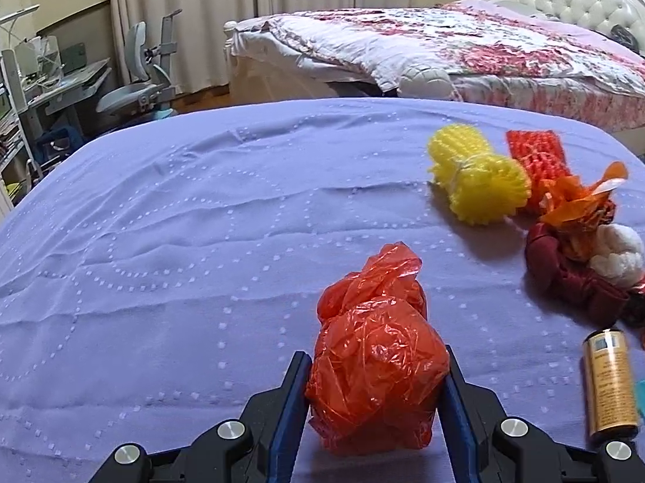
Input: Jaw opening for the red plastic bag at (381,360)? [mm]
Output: Roughly 37 millimeters
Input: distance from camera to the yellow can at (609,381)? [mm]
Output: Roughly 126 millimeters
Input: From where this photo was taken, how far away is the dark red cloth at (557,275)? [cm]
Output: Roughly 17.2 centimeters
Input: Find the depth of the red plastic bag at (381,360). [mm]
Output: Roughly 94 millimeters
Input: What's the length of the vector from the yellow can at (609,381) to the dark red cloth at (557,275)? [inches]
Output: Roughly 2.5 inches
